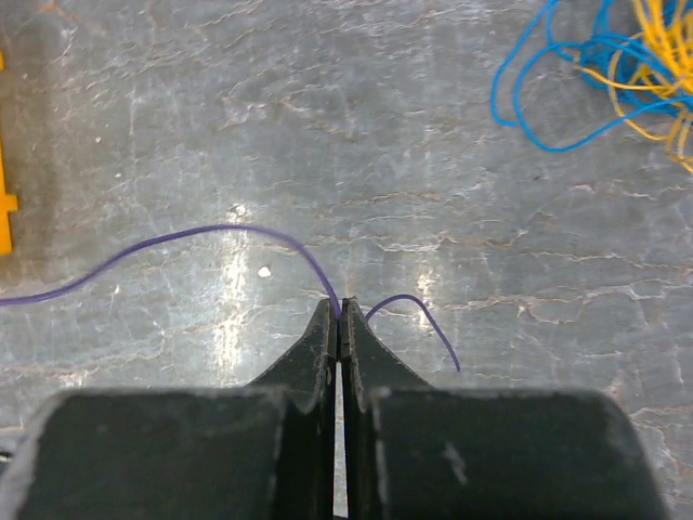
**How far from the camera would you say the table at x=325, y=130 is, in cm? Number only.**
25.5

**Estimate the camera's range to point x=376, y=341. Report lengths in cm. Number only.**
10.6

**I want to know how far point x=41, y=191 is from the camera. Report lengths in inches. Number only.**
10.7

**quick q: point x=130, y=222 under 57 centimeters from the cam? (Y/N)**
Y.

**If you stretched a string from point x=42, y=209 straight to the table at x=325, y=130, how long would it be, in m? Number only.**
0.191

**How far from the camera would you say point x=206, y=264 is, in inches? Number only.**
10.5

